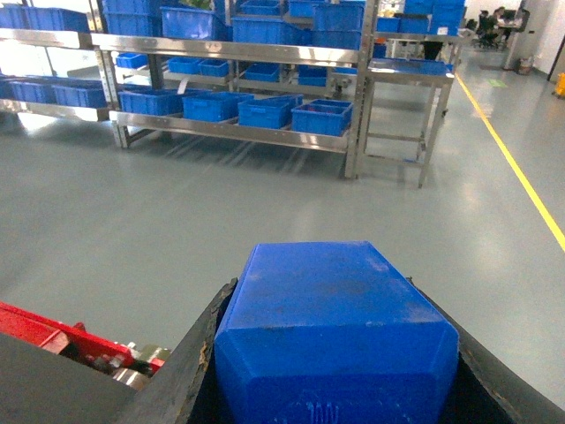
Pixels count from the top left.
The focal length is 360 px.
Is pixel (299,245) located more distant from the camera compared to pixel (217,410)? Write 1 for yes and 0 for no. 1
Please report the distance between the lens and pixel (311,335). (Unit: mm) 64
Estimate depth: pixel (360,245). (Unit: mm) 111
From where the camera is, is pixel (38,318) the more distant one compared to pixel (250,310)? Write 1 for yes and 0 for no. 1
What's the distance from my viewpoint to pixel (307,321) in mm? 66
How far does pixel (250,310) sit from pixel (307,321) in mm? 13
